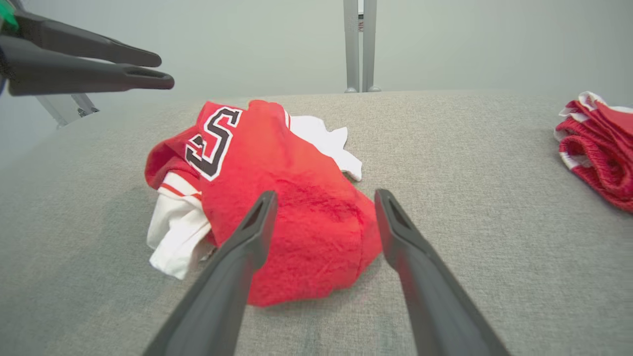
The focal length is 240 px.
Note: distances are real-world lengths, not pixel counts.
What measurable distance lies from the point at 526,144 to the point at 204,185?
329mm

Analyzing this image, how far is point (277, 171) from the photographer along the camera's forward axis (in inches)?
6.19

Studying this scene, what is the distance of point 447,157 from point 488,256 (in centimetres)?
11.3

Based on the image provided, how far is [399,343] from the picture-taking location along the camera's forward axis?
0.509ft

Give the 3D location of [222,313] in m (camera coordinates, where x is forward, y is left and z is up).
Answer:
(0.060, 0.023, -0.034)

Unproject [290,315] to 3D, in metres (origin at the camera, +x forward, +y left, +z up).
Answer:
(0.174, 0.018, -0.099)

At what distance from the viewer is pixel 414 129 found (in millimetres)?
307

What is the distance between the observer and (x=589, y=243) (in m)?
0.180

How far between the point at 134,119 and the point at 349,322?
1.634ft

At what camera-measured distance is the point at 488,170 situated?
0.796 feet

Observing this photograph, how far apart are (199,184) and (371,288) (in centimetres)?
14.5

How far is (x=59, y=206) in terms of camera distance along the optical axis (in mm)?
284

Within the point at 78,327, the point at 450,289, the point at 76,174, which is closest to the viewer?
the point at 450,289

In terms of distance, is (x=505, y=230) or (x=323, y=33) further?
(x=323, y=33)

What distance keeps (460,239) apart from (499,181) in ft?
0.278

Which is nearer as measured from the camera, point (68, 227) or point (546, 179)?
point (546, 179)

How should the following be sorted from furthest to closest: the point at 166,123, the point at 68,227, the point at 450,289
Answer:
1. the point at 166,123
2. the point at 68,227
3. the point at 450,289

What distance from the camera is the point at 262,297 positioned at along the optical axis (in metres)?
0.150

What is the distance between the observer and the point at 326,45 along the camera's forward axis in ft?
2.153

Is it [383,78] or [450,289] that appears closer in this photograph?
[450,289]

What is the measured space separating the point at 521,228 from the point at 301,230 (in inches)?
7.22

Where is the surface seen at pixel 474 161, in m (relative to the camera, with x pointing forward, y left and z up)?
(0.254, -0.167, 0.016)

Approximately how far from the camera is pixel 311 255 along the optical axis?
15.1 centimetres
